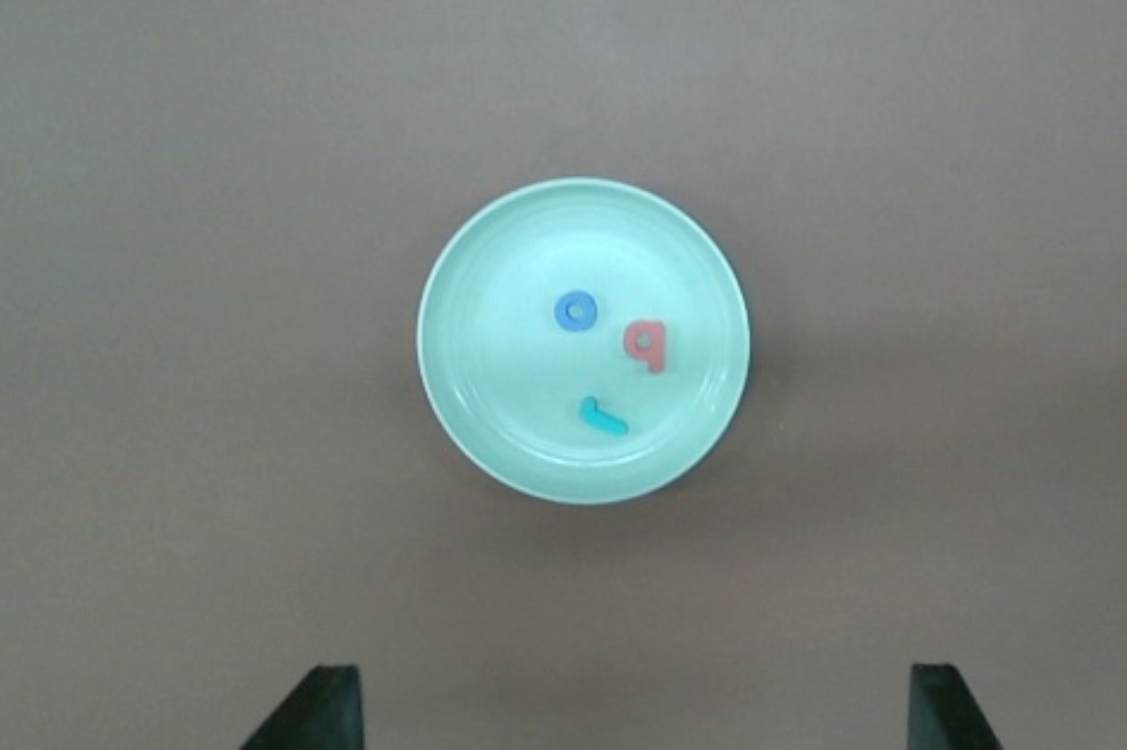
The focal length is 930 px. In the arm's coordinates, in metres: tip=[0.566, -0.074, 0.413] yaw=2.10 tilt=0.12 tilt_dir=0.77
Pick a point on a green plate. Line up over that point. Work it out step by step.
Green plate: at (495, 340)
Where the gripper would land: (660, 301)
Error right in the image ~ -0.100 m
Error up in the image ~ -0.021 m
Image right, in the arm's axes = (cos(yaw), sin(yaw)) = (cos(2.10), sin(2.10)) = (-0.505, 0.863)
Image up, in the arm's axes = (-sin(yaw), cos(yaw)) = (-0.863, -0.505)
Move = error right * image right + error up * image up = -0.100 * (-0.505, 0.863) + (-0.021) * (-0.863, -0.505) = (0.069, -0.076) m
Target = tip + move = (0.566, -0.074) + (0.069, -0.076) = (0.635, -0.150) m
Length of the move = sqrt(0.069**2 + (-0.076)**2) = 0.103 m
Lined up already (within 0.02 m)? 0.103 >= 0.02, so no
